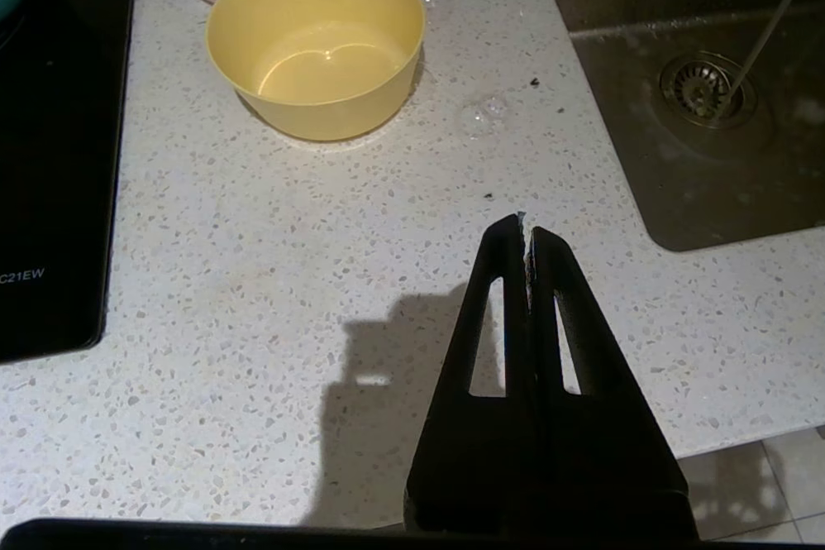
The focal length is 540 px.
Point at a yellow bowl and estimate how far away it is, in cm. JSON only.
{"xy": [318, 17], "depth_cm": 36.4}
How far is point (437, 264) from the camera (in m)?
0.291
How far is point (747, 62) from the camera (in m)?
0.659
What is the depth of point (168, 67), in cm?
34.5
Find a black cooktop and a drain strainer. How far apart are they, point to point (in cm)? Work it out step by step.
Black cooktop: pixel (31, 79), depth ≈ 33.3 cm
Drain strainer: pixel (700, 75), depth ≈ 65.5 cm
Difference across the image ≈ 56.5 cm
Depth difference = 65.5 - 33.3 = 32.2 cm
Total distance = sqrt(difference across the image^2 + depth difference^2) = sqrt(56.5^2 + 32.2^2) = 65.0 cm
